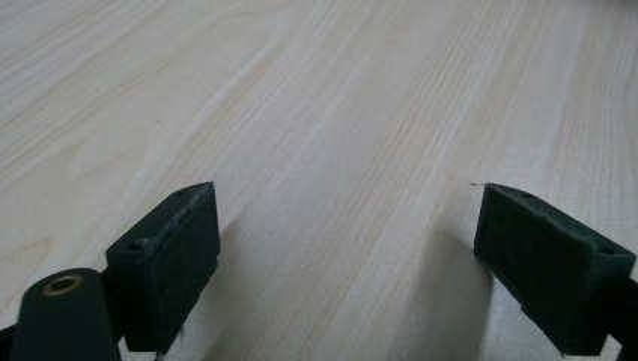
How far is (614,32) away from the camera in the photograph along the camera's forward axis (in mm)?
151

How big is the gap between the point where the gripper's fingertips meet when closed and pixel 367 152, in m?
0.020

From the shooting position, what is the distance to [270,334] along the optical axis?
0.091m

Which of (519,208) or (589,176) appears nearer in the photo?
(519,208)

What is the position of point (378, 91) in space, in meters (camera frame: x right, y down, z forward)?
(0.024, -0.037, 0.133)

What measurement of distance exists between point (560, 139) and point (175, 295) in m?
0.138

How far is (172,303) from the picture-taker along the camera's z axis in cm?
6.5

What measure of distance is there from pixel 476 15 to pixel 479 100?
0.180ft

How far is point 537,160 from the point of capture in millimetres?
118

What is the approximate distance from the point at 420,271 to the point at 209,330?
0.210 feet

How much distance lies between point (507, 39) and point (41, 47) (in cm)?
21.2

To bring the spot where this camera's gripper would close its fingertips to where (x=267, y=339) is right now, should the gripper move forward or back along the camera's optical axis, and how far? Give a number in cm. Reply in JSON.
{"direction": "back", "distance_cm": 2.3}

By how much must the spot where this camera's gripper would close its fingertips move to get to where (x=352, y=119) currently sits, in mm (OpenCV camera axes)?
(3, -31, 13)

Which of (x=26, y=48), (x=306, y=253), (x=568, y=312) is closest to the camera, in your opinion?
(x=568, y=312)

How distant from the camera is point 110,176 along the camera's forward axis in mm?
115

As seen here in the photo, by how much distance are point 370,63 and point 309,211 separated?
0.073m

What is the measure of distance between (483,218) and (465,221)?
1.9cm

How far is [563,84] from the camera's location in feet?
0.444

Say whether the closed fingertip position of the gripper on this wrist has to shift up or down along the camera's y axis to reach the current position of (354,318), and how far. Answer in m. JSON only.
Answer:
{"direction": "down", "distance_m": 0.032}

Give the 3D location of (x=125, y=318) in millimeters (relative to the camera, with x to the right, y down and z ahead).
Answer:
(-36, 25, 60)

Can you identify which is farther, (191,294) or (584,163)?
(584,163)

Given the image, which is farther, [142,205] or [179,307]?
[142,205]

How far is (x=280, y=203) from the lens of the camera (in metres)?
0.110

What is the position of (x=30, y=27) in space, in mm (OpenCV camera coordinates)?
(-135, -72, 152)

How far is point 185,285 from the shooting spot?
0.231 ft

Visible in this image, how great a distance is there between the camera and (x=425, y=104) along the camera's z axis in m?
0.130

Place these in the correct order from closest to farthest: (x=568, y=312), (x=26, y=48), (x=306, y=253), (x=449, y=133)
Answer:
(x=568, y=312) → (x=306, y=253) → (x=449, y=133) → (x=26, y=48)
